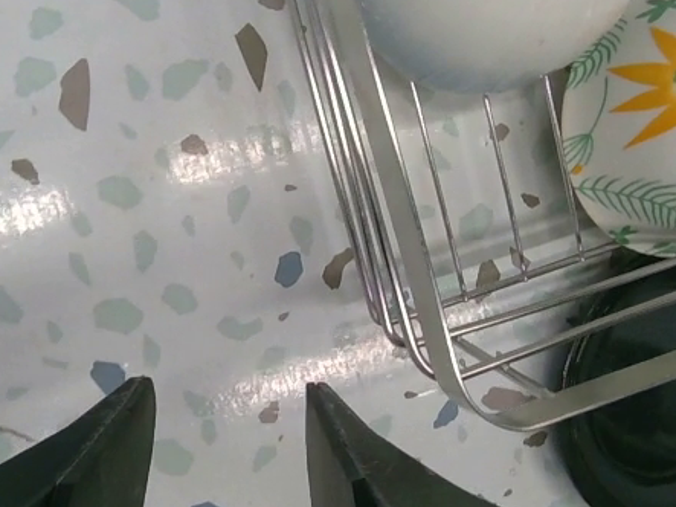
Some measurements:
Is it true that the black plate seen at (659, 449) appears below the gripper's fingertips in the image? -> Yes.
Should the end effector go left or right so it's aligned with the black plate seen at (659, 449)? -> The answer is right.
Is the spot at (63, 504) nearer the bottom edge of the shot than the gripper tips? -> Yes.
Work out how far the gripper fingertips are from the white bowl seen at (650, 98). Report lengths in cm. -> Roughly 19.5 centimetres.
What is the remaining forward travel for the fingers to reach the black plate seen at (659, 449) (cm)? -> 5.9 centimetres forward.
